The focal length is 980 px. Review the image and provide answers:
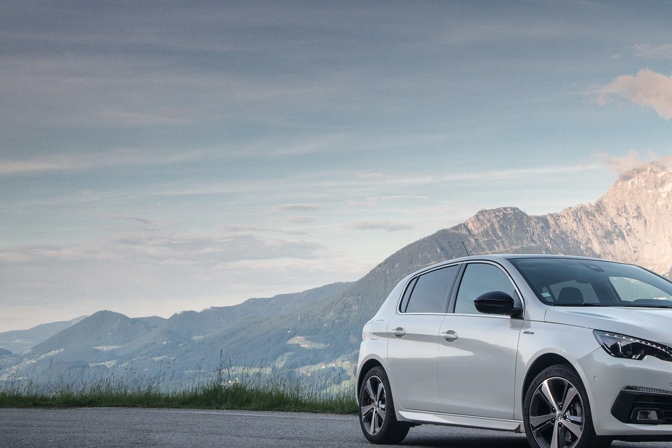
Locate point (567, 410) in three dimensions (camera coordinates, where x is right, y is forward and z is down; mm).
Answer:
(1791, 7488, 1446)

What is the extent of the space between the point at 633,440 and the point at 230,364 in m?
12.3

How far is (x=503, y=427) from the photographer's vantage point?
818 cm

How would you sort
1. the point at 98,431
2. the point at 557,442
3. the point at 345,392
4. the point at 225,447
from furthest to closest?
the point at 345,392 → the point at 98,431 → the point at 225,447 → the point at 557,442

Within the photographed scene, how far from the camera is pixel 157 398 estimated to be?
61.1 feet

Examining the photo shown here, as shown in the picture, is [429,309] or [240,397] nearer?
[429,309]

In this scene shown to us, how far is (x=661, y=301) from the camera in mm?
8444

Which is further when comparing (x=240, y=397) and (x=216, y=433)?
(x=240, y=397)

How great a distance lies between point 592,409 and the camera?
7.18m

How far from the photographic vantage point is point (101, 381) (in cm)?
2052

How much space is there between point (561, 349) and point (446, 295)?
7.01ft

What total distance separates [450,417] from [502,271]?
4.66 feet

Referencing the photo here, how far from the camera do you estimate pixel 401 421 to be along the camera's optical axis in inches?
383

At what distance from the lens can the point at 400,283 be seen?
35.7ft

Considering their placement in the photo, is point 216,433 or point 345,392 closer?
point 216,433

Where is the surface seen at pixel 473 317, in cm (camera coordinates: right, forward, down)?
(126, 889, 85)

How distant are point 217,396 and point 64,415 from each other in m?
3.74

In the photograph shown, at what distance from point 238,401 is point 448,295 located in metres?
9.09

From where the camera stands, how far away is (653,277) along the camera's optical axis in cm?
920

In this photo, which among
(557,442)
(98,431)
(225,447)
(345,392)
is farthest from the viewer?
(345,392)

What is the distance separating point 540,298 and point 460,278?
4.38 feet

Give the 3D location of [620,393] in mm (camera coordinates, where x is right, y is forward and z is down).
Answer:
(2086, 7066, 1242)

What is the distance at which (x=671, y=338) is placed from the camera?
7137 mm
